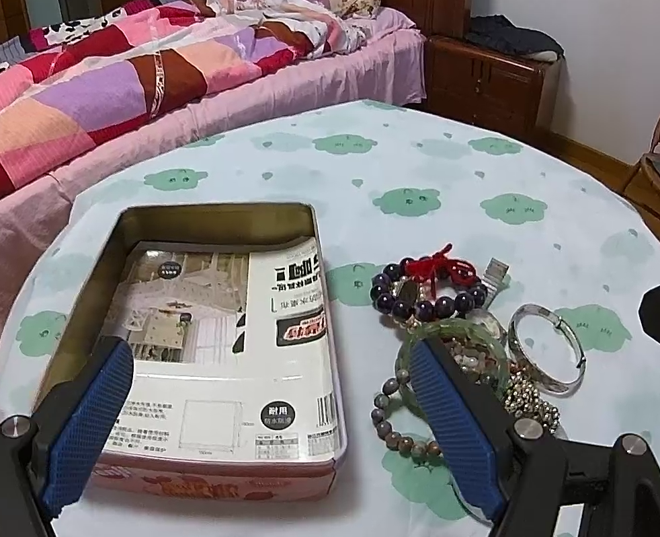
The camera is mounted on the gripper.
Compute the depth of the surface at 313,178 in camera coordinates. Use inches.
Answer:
Roughly 15.7 in from the viewpoint.
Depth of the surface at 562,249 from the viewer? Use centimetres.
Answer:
Estimated at 32.5 cm.
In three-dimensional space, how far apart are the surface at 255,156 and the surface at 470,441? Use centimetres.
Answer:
Close to 39.6 cm.
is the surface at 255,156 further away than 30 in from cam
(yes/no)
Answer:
no
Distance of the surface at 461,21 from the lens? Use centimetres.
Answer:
It's roughly 145.7 cm from the lens.
